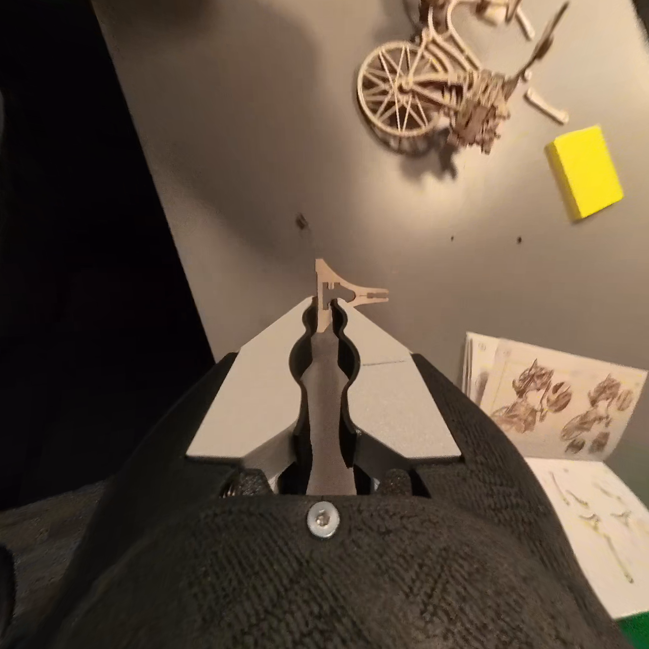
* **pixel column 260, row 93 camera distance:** 17.5 centimetres
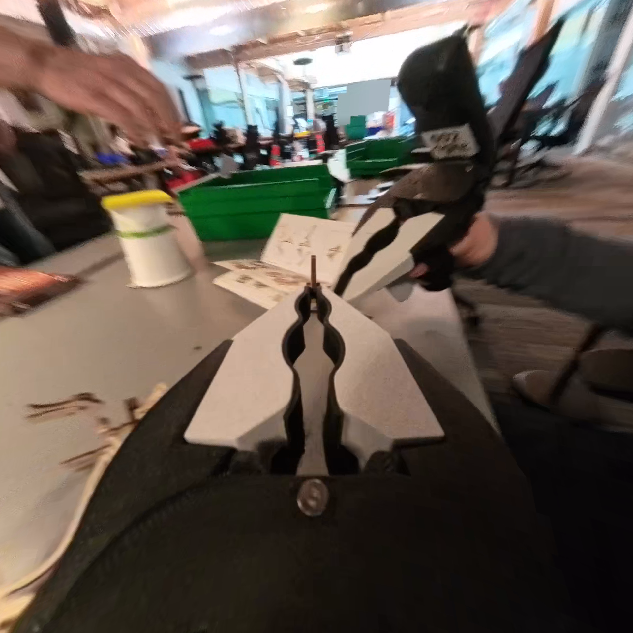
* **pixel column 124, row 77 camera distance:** 25.8 centimetres
